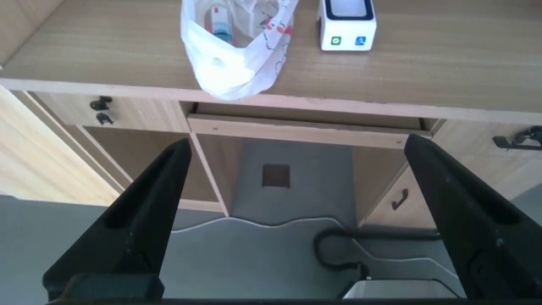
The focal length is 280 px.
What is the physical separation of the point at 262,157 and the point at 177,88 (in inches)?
31.33

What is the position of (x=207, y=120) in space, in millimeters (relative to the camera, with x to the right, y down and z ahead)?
(-131, -75, 585)

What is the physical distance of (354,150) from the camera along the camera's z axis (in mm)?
1238

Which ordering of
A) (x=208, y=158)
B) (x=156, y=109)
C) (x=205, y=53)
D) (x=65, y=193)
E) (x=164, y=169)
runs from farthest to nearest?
1. (x=65, y=193)
2. (x=208, y=158)
3. (x=156, y=109)
4. (x=205, y=53)
5. (x=164, y=169)

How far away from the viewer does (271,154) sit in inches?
50.06

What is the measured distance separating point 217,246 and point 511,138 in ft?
3.003

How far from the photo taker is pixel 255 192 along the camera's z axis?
1177mm

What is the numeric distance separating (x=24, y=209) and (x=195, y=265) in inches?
30.90

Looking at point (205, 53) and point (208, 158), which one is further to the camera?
point (208, 158)

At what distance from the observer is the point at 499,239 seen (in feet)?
0.248

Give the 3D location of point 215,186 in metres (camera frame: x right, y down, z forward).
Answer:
(-0.173, 0.092, 0.897)

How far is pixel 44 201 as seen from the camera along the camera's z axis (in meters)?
1.198

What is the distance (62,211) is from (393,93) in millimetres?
1313

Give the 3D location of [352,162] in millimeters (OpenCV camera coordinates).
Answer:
(357, 21, 1243)

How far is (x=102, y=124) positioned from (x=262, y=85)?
393mm

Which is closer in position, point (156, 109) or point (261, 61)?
point (261, 61)

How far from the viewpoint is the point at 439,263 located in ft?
3.353

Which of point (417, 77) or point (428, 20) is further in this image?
point (428, 20)

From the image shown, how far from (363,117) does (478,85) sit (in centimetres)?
19.7

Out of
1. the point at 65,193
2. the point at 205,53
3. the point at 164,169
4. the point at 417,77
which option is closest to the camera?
the point at 164,169

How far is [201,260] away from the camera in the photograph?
1.033 m

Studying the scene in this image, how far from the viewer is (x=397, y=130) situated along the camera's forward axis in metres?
0.572

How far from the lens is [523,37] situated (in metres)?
0.573
